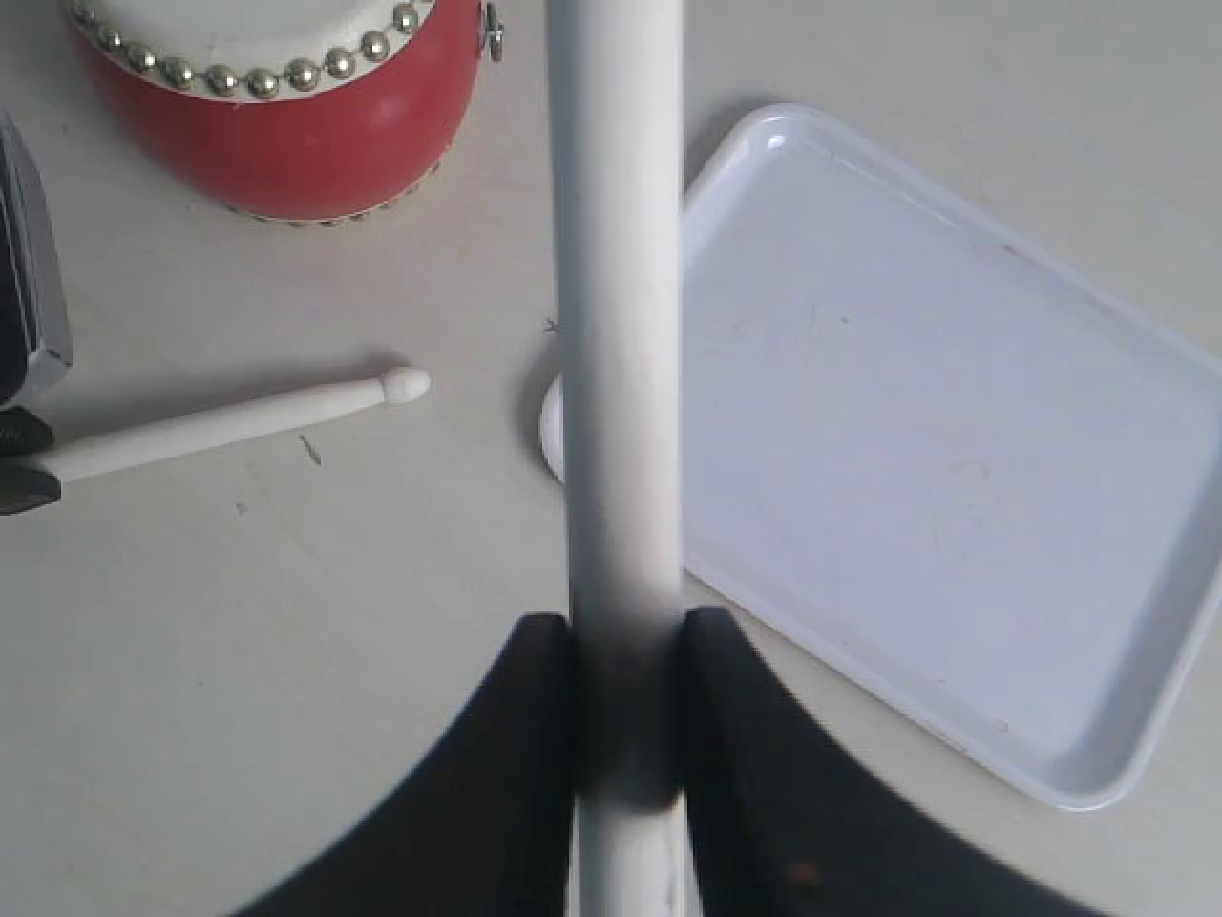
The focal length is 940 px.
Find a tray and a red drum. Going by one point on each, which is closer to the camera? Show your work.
Tray: at (951, 469), depth ≈ 38.3 cm
Red drum: at (298, 109), depth ≈ 29.3 cm
Compare the depths: 29.3 < 38.3
Closer: red drum
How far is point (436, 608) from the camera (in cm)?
35.2
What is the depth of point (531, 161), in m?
0.398
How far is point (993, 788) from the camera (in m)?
0.358
